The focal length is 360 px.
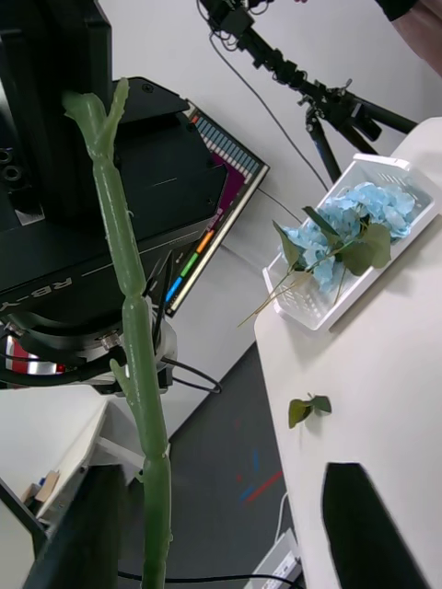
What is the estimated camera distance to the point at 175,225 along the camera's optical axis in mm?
133

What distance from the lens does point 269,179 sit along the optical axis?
234.6 centimetres

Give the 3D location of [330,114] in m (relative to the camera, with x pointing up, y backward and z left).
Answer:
(0.545, -1.079, -0.341)

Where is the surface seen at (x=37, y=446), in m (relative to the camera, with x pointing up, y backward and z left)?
(-1.359, -3.223, 1.609)

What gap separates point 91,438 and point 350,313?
2.636 metres

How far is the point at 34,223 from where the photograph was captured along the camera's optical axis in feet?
0.379

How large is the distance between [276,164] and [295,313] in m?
1.781

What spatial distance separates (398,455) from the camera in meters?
0.474

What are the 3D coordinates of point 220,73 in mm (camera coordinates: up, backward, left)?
(1306, -2103, -24)

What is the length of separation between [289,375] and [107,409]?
2679 mm

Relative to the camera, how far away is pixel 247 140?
7.378 ft

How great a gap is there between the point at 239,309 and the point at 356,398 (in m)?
2.151

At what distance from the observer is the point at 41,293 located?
0.124 m

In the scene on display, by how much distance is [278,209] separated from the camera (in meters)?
2.430

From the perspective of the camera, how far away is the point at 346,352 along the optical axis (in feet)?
2.226

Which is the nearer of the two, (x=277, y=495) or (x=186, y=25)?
(x=277, y=495)

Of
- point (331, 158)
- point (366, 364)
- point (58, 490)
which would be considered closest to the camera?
point (366, 364)

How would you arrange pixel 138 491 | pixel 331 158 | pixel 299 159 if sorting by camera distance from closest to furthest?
pixel 331 158 < pixel 299 159 < pixel 138 491

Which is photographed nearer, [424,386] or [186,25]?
[424,386]

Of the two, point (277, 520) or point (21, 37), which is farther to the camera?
point (277, 520)

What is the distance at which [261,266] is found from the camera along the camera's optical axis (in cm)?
258.8

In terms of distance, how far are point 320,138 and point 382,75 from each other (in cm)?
143.1

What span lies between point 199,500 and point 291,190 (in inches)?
83.25
